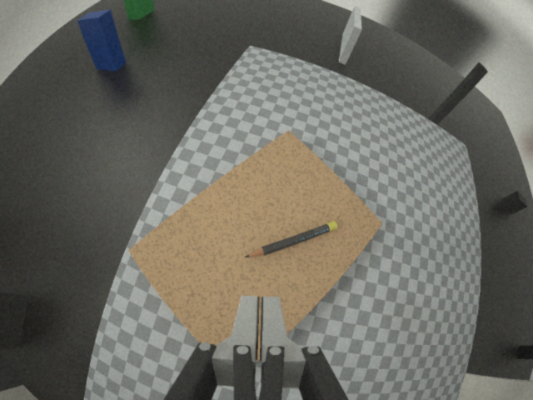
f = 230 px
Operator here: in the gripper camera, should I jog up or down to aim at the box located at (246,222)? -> To line up on the box located at (246,222), the camera view shows the gripper should go up.
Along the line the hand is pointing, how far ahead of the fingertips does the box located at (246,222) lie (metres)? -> Projected onto the approach axis, the distance from the fingertips to the box located at (246,222) comes to 0.120 m.
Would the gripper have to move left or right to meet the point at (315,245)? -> The point at (315,245) is positioned to the gripper's right.
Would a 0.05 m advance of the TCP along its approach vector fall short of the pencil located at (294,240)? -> Yes
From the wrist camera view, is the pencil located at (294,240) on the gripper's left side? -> No
